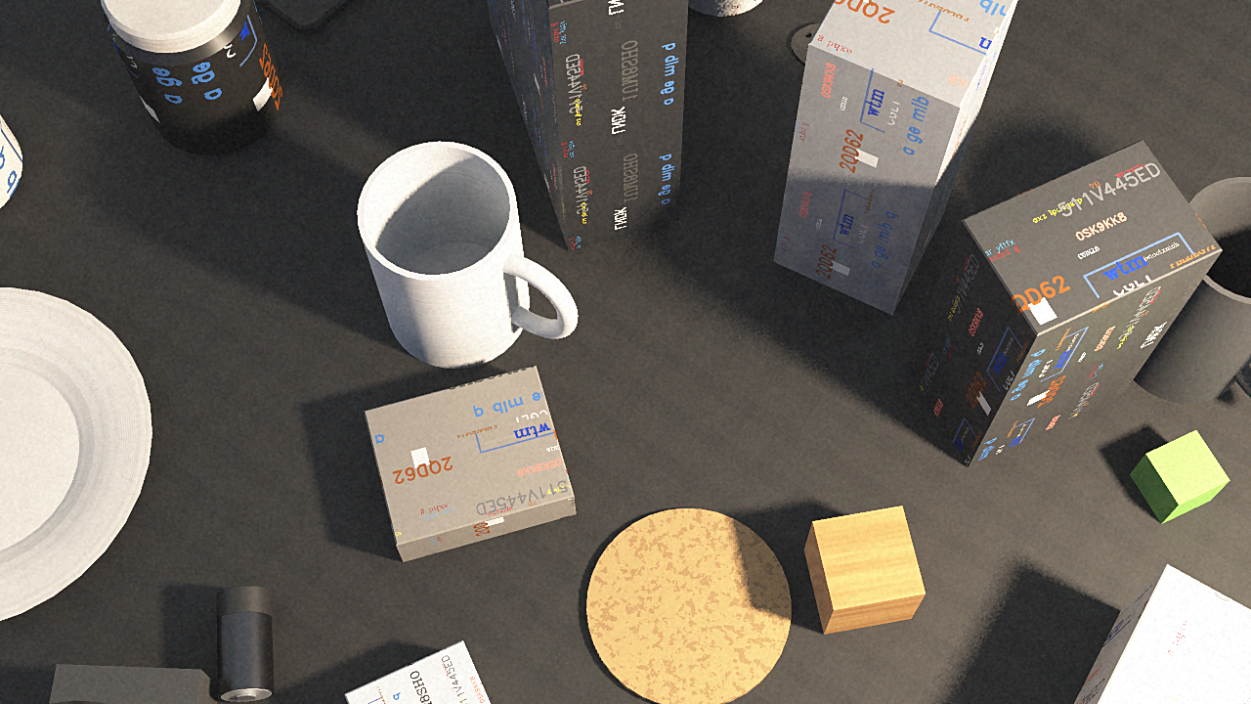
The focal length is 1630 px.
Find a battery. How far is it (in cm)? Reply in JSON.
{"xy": [244, 643], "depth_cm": 76.6}
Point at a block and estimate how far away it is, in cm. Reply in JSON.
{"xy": [1179, 476], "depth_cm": 79.3}
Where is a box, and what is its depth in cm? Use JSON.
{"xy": [884, 137], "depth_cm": 72.6}
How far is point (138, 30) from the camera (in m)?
0.806
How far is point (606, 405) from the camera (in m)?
0.843
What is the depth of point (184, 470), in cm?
82.9
